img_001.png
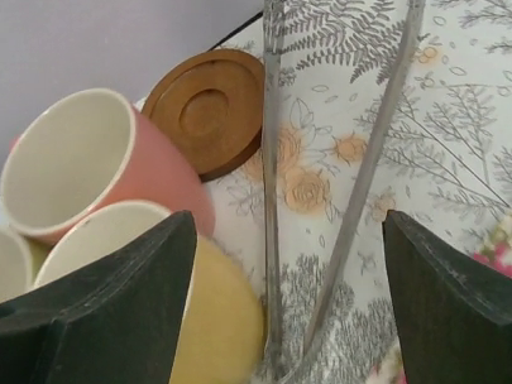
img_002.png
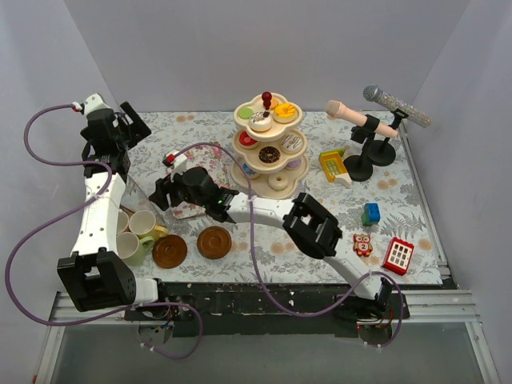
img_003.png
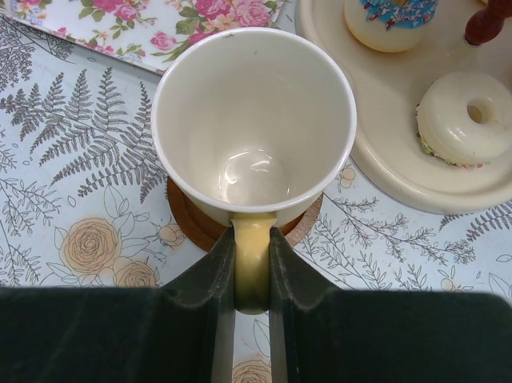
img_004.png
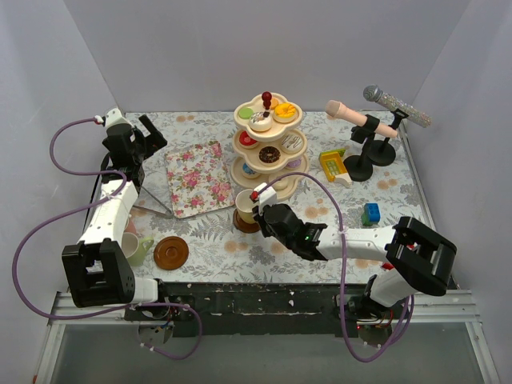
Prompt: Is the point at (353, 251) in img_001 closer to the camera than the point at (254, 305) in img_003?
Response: No.

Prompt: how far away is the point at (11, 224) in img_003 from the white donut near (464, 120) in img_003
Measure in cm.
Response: 32.2 cm.

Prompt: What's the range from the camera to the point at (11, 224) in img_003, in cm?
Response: 21.9 cm.

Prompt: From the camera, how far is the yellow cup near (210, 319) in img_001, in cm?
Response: 20.6 cm.

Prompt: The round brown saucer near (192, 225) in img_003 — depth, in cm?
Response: 21.3 cm.

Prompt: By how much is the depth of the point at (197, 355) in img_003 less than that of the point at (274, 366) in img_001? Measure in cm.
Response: 21.4 cm.

